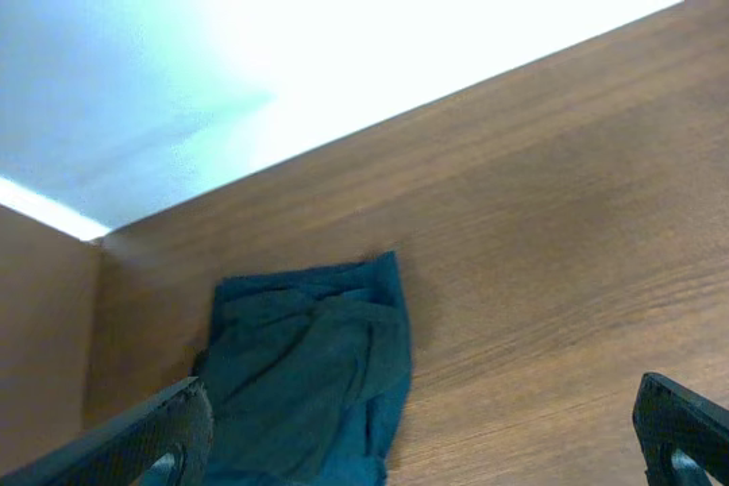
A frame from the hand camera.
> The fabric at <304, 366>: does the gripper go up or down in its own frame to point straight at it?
Move down.
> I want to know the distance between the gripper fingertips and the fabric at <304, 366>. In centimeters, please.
I estimate 40.9 centimeters.
